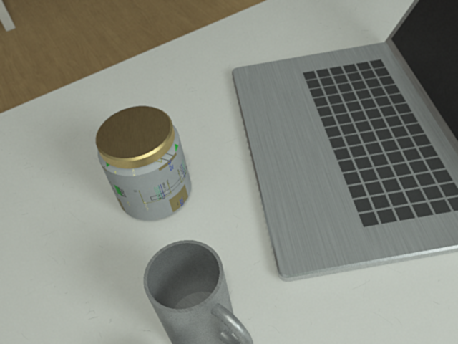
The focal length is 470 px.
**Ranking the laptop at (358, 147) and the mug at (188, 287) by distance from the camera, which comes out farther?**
The laptop

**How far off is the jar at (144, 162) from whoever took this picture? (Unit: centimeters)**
Around 46.4 cm

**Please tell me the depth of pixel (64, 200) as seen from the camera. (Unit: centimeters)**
Around 56.9 cm

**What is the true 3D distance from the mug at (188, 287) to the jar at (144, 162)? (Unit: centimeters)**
Around 12.9 cm

